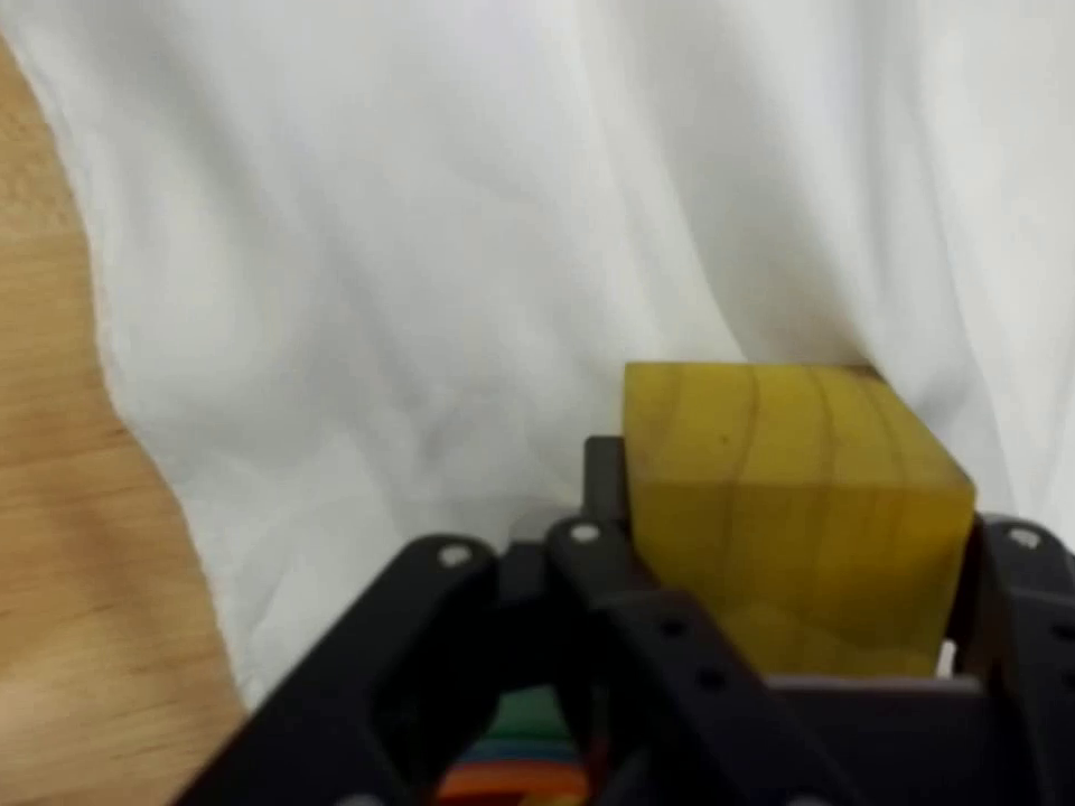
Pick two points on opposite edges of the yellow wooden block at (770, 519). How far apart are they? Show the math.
Actual span ≈ 5.5 cm
Edge pixels: (623, 515), (972, 525)
Span in pixels = √((972 − 623)² + (525 − 515)²) = 349 px
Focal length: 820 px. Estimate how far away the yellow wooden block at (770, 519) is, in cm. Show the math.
Distance = focal length × actual span / span in pixels = 820 × 5.5 / 349 = 12.9 cm
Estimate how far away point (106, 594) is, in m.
0.193
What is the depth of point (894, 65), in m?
0.179
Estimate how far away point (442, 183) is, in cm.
17.6
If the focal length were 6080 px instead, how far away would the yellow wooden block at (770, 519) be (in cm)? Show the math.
Distance = focal length × actual span / span in pixels = 6080 × 5.5 / 349 = 95.8 cm
